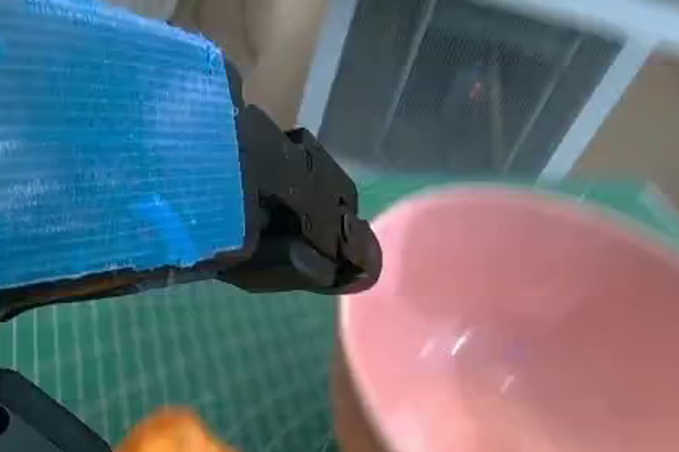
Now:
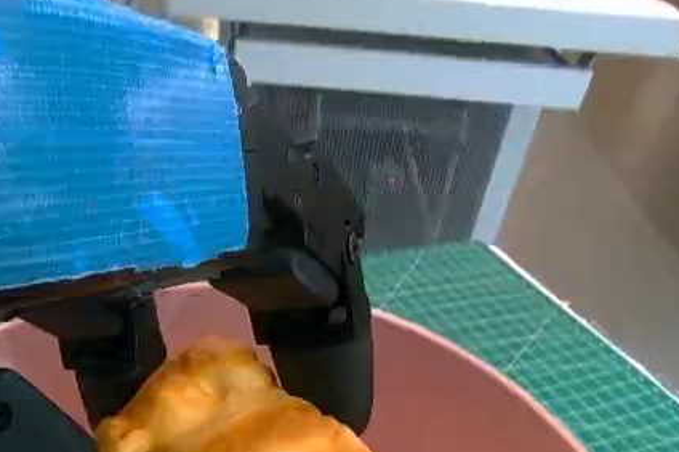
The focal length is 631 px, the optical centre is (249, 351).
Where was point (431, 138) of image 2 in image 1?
[536, 58]
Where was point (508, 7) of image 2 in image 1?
out of view
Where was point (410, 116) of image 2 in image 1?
[522, 31]
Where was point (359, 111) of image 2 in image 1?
[473, 17]
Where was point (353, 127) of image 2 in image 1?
[463, 33]
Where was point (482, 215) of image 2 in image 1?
[563, 143]
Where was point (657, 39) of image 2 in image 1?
out of view
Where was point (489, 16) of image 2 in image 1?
out of view
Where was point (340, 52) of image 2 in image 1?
out of view
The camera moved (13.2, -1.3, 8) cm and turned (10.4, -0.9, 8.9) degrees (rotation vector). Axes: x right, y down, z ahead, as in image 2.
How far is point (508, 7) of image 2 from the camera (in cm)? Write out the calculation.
Same point in image 1: out of view, so can't triangulate
Depth ≈ 76.9 cm
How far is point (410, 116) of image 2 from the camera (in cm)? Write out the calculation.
Same point in image 1: (522, 31)
Lens distortion: small
Corrected for the turn = (522, 31) rotated by (-10.4, 0.9, -8.9) degrees = (472, 127)
Disparity in x = 472 − 410 = 62 px
Pixels from centre = 472 − 249 = 223 px
Depth = (focal length × move right − pixels from centre × move ahead) ÷ disparity = (631 × 13.2 − 223 × 8) ÷ 62 = (8329.2 − 1784) ÷ 62 = 6545.2 ÷ 62 = 105.6 cm
